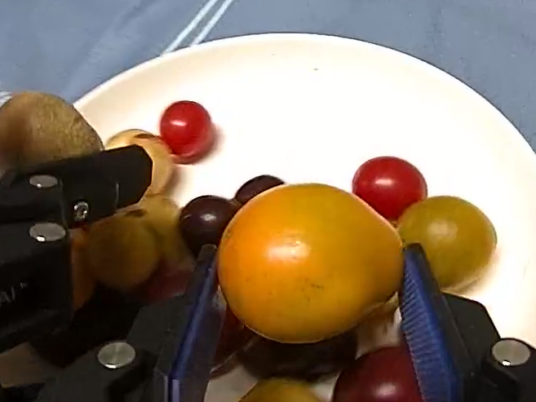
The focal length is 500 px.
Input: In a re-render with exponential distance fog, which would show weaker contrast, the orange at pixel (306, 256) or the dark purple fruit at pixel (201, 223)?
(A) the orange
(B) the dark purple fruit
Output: B
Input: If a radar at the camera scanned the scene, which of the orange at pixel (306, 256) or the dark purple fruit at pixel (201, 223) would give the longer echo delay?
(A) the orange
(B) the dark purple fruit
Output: B
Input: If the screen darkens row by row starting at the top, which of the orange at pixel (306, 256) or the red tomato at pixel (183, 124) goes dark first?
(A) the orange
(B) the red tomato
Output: B
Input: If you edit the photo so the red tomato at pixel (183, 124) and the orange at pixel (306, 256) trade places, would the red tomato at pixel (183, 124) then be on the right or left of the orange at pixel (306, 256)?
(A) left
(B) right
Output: B
